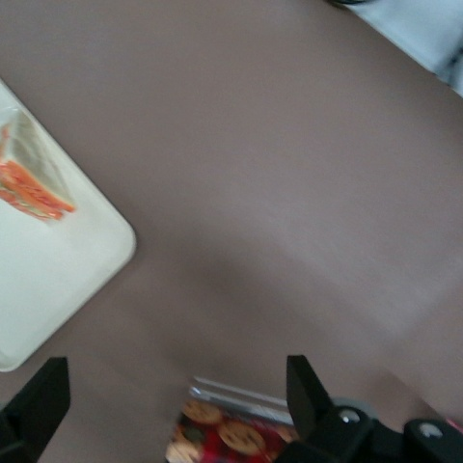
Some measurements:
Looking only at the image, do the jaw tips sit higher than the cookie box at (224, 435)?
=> Yes.
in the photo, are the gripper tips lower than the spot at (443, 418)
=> No.
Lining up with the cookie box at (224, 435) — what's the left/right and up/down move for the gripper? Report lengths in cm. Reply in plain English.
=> For the TCP to aim directly at the cookie box at (224, 435), the required in-plane correction is 2.8 cm to the right and 17.7 cm down.
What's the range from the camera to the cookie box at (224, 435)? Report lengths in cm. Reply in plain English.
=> From where the picture was taken, the cookie box at (224, 435) is about 37.0 cm away.
